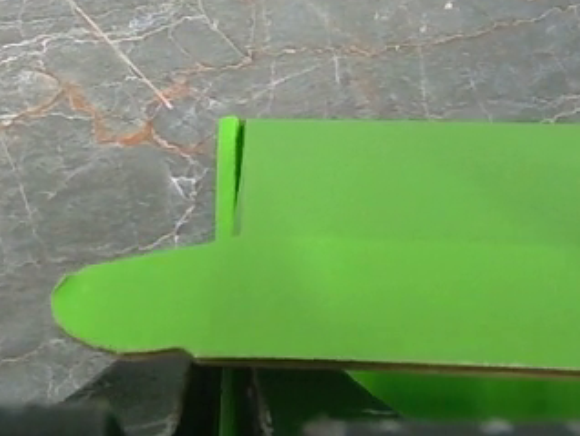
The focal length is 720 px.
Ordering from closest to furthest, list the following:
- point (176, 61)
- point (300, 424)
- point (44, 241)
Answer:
point (300, 424)
point (44, 241)
point (176, 61)

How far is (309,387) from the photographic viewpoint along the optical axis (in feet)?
0.284

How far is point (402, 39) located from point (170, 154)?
7.8 centimetres

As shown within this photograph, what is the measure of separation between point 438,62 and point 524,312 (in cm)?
13.6

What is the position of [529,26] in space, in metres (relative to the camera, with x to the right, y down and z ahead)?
(0.072, -0.058, 0.219)

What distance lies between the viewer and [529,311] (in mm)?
88

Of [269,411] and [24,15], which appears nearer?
[269,411]

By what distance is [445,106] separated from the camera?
0.673 feet

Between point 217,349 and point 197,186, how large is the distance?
110mm

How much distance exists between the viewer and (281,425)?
73 millimetres

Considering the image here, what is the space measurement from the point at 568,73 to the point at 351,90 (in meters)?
0.064

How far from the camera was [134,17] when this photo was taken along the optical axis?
20.9cm

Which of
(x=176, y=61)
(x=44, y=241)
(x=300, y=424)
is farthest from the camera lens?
(x=176, y=61)

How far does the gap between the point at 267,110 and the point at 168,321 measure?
0.400ft

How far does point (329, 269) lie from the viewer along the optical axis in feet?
0.308

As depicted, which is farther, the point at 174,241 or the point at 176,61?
the point at 176,61

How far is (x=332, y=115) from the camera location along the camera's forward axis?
0.658 feet

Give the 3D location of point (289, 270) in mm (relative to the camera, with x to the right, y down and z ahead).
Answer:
(0, 7, 93)

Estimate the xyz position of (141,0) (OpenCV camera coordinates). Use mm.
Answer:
(-45, -66, 212)

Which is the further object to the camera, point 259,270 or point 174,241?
point 174,241

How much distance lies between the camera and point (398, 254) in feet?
0.321

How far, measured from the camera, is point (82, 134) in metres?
0.192

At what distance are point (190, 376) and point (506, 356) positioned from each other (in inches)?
1.43
